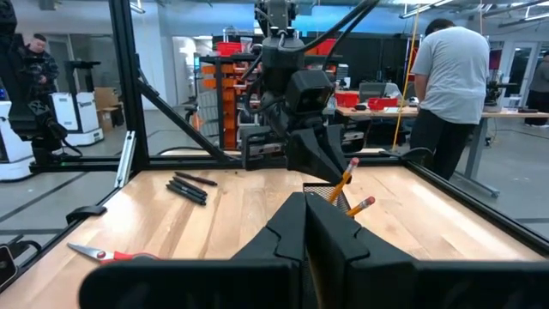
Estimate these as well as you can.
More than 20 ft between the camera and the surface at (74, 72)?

nope

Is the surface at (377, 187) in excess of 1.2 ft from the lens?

yep

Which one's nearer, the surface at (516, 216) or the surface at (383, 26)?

the surface at (516, 216)

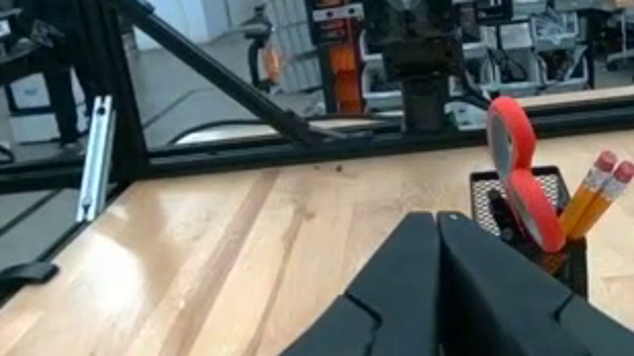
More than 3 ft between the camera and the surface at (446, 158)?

nope

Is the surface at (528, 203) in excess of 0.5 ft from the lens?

yep

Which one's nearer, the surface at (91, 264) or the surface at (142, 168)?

the surface at (91, 264)

